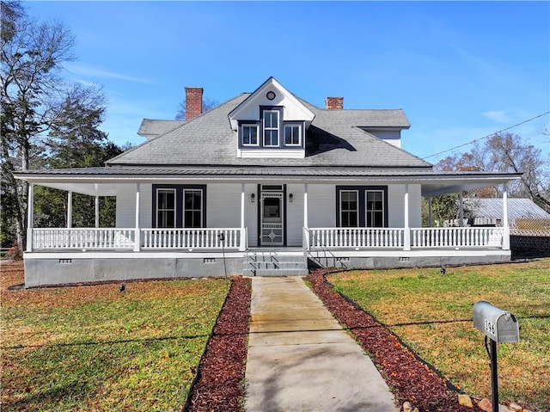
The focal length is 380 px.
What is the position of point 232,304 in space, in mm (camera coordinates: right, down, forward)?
(-965, 2241, 8516)

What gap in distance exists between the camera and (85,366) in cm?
505

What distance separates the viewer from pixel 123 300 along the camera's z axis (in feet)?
31.3

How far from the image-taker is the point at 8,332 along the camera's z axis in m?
6.96

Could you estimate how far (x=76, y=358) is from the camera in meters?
5.39

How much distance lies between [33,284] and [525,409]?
14.2 meters

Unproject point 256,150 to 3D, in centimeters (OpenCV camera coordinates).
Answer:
(-81, -242, 1652)

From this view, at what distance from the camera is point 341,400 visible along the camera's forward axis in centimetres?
387

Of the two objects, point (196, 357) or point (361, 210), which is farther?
point (361, 210)

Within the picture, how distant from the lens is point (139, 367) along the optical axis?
4941 mm

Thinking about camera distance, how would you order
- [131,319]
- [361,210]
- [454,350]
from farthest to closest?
[361,210]
[131,319]
[454,350]

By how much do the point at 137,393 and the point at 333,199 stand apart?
12.9 metres

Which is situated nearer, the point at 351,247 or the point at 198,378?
the point at 198,378

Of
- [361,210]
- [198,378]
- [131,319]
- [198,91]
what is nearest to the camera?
[198,378]

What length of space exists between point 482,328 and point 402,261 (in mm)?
11189

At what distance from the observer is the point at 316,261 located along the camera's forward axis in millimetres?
13758

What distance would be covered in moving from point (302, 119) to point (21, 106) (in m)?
17.5

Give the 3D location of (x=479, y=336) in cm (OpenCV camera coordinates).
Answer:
(320, 204, 586)

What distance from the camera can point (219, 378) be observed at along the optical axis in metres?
4.48

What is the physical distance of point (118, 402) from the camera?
13.2 ft

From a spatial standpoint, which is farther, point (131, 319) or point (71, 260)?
point (71, 260)

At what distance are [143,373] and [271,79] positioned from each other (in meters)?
13.6

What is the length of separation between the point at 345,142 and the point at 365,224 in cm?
413
